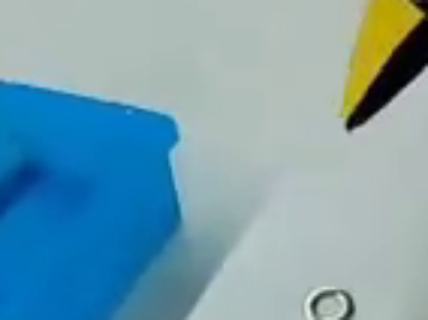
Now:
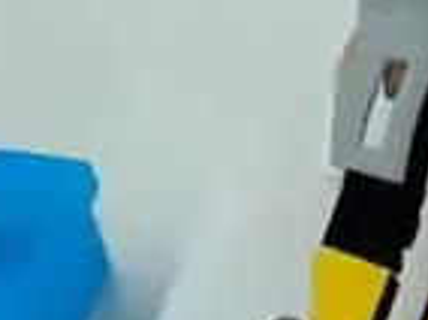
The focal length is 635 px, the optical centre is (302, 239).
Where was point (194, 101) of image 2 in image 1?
[289, 87]
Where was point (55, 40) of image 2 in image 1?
[168, 21]
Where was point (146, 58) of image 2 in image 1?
[250, 46]
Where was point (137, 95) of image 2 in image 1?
[236, 76]
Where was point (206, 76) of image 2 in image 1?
[304, 68]
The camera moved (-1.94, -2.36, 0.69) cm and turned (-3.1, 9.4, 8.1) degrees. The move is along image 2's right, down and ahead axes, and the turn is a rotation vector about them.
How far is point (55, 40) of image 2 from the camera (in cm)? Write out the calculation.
In image 1: (168, 21)
Lens distortion: too large to triangulate
Estimated depth ~ 37.9 cm
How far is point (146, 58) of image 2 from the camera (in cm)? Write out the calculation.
In image 1: (250, 46)
Lens distortion: too large to triangulate
Estimated depth ~ 35.9 cm
